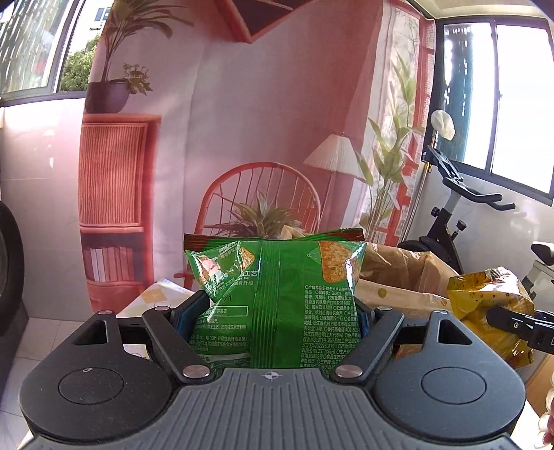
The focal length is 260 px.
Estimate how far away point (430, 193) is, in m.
1.44
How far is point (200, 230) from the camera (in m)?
0.70
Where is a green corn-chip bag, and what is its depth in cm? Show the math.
Position in the image: (283, 310)
Endpoints: (211, 306), (355, 307)
Size in the image = √((355 − 211)² + (307 − 306)²) = 144 px
Physical size ≈ 6.9 cm
Depth = focal length × physical size ÷ size in the image = 260 × 6.9 ÷ 144 = 12.5 cm
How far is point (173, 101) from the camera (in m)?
0.53
